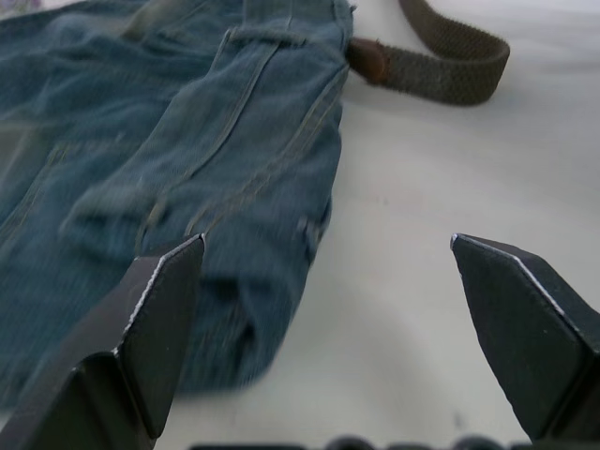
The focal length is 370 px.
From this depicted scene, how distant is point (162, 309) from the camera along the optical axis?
0.234 ft

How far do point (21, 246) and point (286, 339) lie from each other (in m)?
0.122

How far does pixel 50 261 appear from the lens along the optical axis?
5.83 inches

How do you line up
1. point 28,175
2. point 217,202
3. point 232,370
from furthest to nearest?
1. point 28,175
2. point 217,202
3. point 232,370

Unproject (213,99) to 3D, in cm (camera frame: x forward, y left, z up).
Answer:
(21.5, 5.1, 7.3)

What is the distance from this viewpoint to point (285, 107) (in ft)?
0.691

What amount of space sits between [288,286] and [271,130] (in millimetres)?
96

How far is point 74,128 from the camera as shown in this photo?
0.221 m

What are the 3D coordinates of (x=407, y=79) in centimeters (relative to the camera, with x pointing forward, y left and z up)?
(25.7, -7.5, 10.2)

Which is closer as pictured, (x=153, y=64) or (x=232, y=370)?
(x=232, y=370)

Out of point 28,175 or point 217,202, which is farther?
point 28,175

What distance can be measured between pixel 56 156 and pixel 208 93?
0.092 meters

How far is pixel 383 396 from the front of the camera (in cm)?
11.7

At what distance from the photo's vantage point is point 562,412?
63 millimetres

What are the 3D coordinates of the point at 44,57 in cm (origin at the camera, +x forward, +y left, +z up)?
(26.9, 18.8, 12.3)

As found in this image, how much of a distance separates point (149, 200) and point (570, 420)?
0.508 ft

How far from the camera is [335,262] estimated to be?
15.2 centimetres

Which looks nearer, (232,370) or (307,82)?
(232,370)

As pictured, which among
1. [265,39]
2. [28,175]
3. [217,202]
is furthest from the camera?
[265,39]

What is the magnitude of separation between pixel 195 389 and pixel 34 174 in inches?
6.06

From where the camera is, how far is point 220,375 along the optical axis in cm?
12.2

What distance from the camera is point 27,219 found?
0.169m

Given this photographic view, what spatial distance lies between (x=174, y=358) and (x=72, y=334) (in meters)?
0.023
